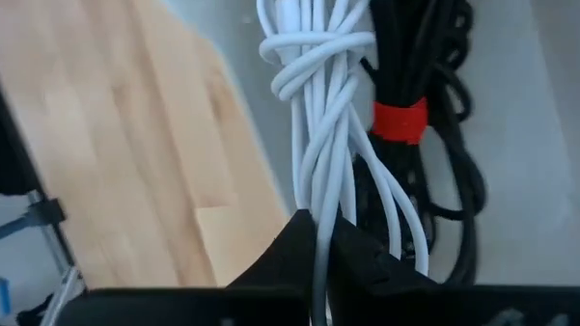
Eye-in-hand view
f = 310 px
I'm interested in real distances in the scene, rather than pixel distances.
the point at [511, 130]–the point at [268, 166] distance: 5.5 inches
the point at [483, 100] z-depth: 6.2 inches
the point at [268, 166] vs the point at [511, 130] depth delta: 2.4 inches
